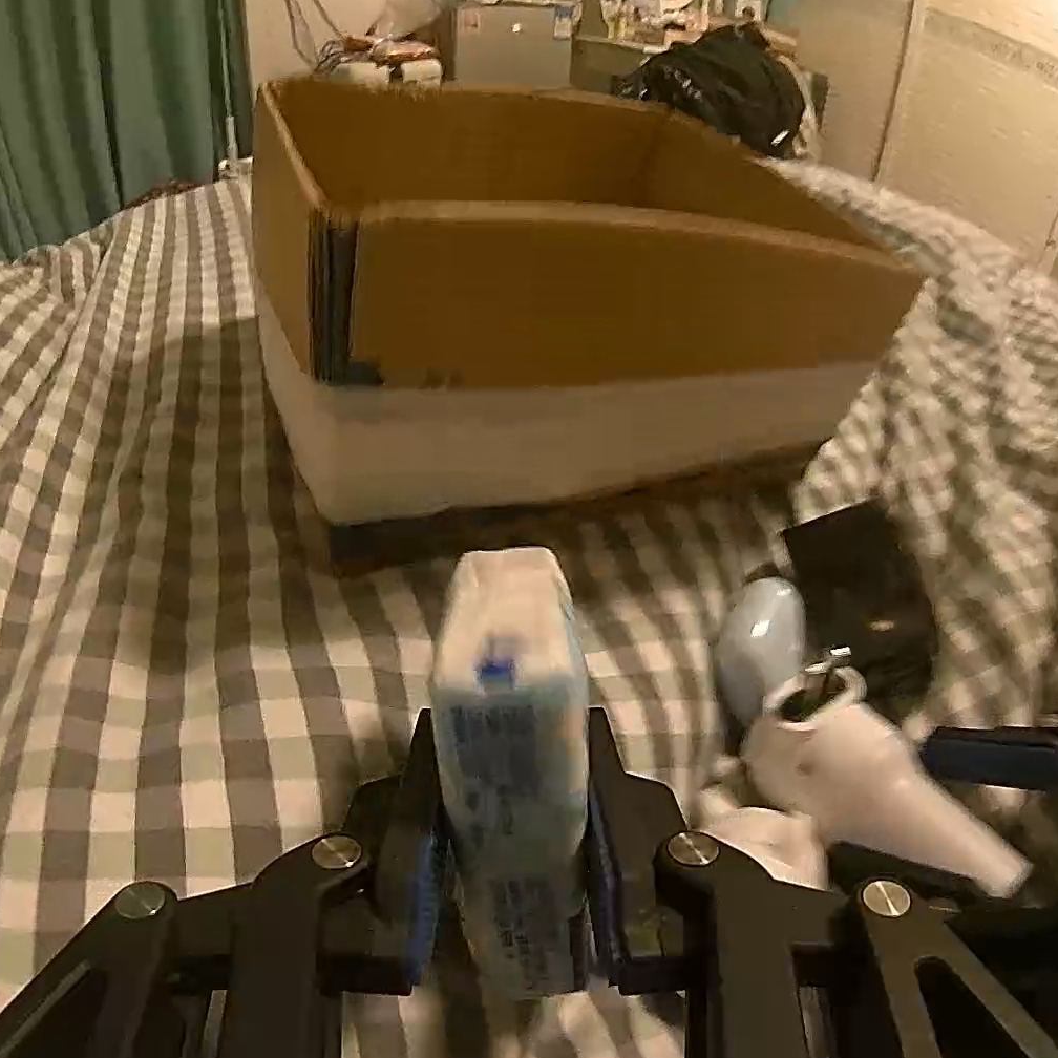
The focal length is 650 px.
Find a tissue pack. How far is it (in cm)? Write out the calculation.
Pixel: (507, 720)
Endpoints: (440, 776), (588, 771)
Size in pixels = √((588 - 440)² + (776 - 771)²) = 148 px
Actual size ≈ 1.9 cm
Depth = focal length · actual size / size in pixels = 650 · 1.9 / 148 = 8.3 cm
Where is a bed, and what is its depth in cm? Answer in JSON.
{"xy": [6, 436], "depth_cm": 20.3}
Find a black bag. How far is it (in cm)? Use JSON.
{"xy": [716, 84], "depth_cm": 105.9}
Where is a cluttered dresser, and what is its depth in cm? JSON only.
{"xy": [510, 41], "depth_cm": 143.3}
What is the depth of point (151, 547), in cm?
16.7
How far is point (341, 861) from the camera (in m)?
0.075
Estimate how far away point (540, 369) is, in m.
0.150
